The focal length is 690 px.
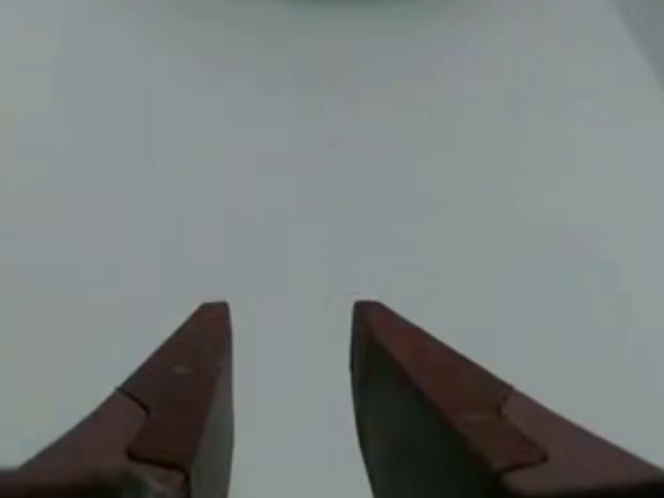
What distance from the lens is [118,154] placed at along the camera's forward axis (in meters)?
0.261

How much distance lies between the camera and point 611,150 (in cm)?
32.6

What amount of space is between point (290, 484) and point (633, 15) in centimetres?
27.8

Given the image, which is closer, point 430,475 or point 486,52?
point 430,475

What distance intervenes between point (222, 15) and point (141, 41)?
0.038 m

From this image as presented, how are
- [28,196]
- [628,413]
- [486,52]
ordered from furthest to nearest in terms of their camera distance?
[486,52] → [628,413] → [28,196]

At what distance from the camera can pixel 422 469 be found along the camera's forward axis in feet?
0.261

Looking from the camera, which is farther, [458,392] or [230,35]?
[230,35]

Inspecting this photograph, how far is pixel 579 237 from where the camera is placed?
0.305 metres

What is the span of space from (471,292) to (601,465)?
218mm

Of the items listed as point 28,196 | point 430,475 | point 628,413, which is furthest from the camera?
point 628,413

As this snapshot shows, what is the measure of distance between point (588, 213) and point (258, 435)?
16.8 cm

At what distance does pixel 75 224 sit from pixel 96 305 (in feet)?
0.106

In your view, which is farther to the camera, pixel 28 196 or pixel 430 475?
pixel 28 196

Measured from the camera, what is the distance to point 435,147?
301 millimetres

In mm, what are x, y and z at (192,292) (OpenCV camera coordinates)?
(-51, 16, 250)

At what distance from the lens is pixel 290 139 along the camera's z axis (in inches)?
11.18

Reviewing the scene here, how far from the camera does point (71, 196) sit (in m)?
0.250

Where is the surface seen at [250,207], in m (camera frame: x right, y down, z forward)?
(-0.032, -0.016, 0.269)

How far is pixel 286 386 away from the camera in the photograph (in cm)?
24.8

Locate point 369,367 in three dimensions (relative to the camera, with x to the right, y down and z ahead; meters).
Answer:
(0.005, 0.016, 0.095)

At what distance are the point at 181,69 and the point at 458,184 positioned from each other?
0.124 meters

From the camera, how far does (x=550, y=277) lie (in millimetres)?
293
